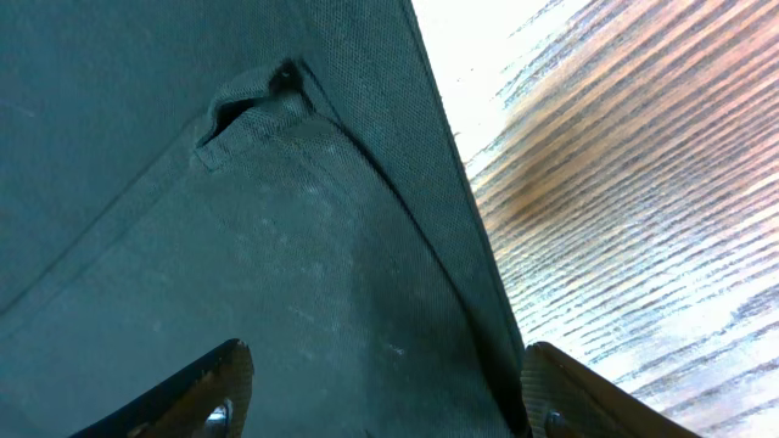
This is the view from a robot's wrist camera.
the black fabric at (272, 225) forward distance from tips along the gripper's axis: 69 mm
the black fabric at (272, 225) left-right offset from the gripper axis: 46 mm to the left
